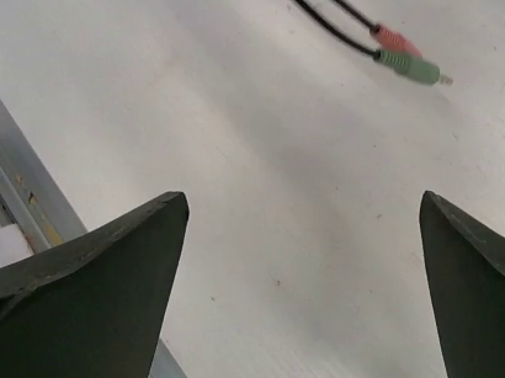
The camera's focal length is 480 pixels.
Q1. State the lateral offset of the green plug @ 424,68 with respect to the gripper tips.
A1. right by 6.5 cm

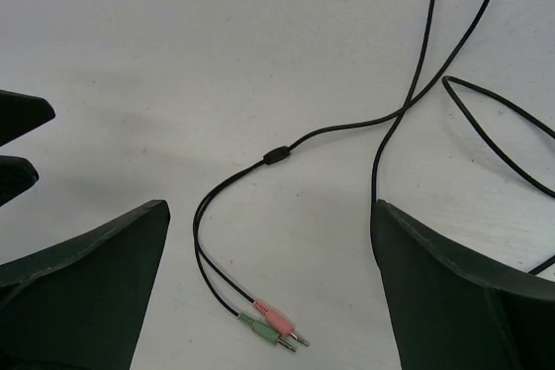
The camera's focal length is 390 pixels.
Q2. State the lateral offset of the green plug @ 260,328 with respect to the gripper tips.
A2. left by 1.2 cm

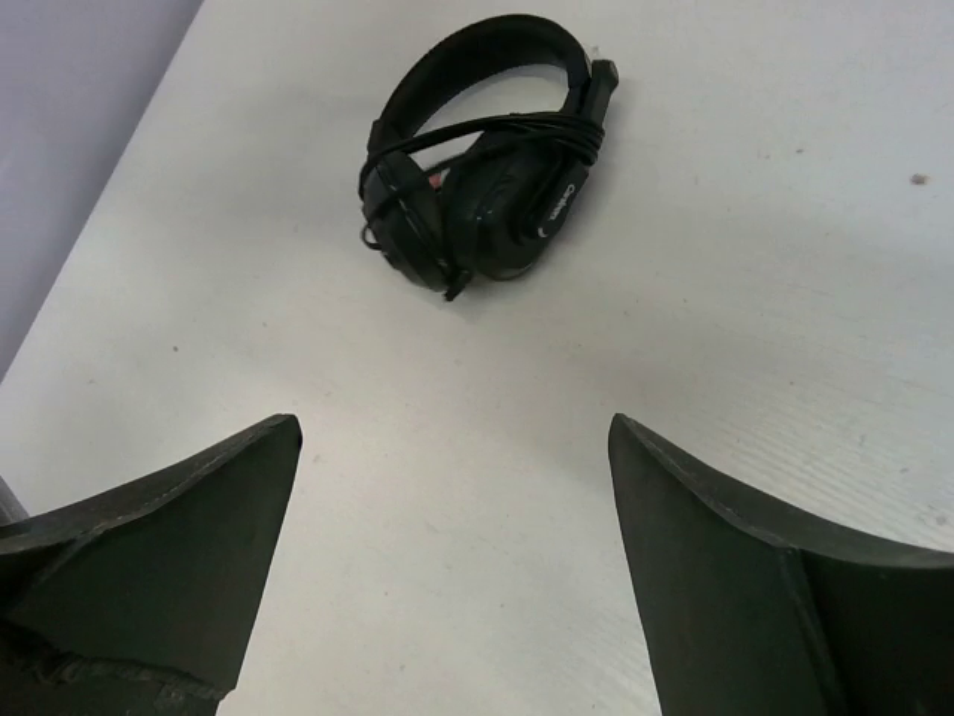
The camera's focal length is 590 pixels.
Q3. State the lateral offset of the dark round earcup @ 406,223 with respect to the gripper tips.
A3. left by 3.5 cm

